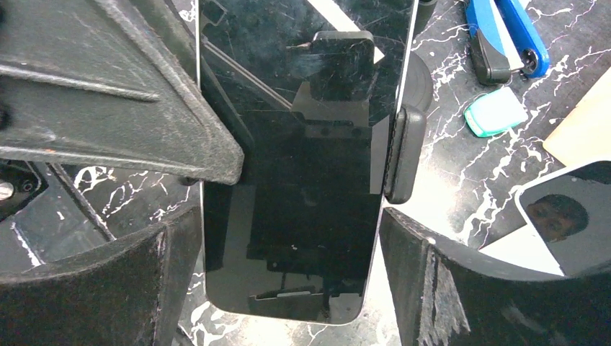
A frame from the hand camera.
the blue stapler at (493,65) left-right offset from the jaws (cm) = 21.7 right
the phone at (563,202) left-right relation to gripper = right
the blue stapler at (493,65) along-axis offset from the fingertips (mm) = 228
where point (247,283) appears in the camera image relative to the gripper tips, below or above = below
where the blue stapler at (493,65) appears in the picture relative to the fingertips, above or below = above
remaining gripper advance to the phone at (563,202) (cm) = 5.5
